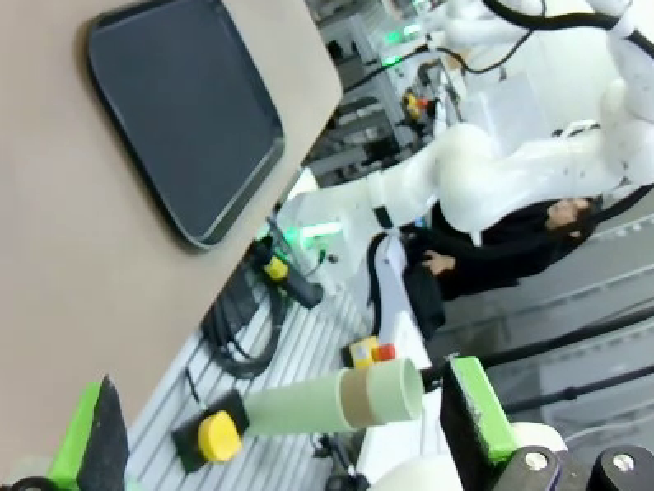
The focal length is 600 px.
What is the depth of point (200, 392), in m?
0.760
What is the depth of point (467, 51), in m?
2.407
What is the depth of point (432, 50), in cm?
243.5
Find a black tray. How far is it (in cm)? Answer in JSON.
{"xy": [178, 84], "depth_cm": 67.1}
